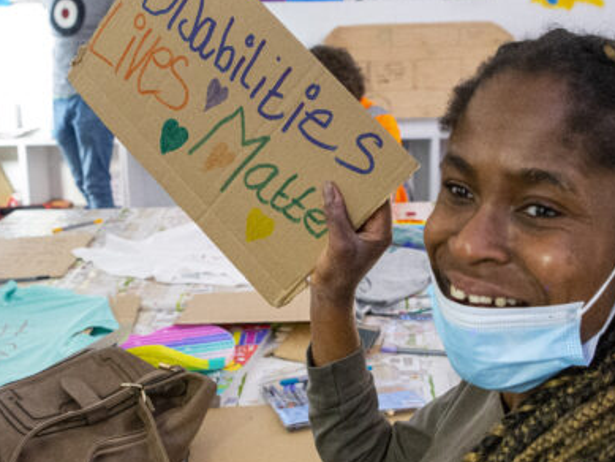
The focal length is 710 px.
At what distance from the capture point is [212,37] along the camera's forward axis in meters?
0.86

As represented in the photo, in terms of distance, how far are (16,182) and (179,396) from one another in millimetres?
4415

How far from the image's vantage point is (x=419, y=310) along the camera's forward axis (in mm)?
1728

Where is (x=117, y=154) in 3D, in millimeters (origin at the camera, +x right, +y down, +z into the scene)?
(-1273, -517, 4776)

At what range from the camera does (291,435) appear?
124cm

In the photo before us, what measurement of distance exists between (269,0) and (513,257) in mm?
4266

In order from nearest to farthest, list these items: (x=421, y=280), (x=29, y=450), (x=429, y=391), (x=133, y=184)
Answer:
(x=29, y=450) < (x=429, y=391) < (x=421, y=280) < (x=133, y=184)

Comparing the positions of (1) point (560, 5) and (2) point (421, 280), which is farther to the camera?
(1) point (560, 5)

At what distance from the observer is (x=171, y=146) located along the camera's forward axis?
898 mm

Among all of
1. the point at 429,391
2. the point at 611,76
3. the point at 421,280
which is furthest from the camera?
the point at 421,280

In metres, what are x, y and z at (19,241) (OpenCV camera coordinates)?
(-0.91, 0.03, 2.29)

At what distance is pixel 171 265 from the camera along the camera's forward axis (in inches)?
80.6

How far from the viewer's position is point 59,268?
2.04 meters

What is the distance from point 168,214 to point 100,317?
1.00 metres

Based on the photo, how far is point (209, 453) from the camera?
121 cm

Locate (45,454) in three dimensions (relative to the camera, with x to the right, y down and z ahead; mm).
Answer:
(-374, 318, 1044)

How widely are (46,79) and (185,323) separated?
12.4 feet

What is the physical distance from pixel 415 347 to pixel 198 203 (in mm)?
783

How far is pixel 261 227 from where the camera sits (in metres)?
0.90

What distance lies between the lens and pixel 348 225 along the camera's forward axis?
0.85m

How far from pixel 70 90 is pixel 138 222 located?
2061 millimetres

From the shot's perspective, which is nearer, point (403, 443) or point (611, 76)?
point (611, 76)

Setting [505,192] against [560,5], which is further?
[560,5]
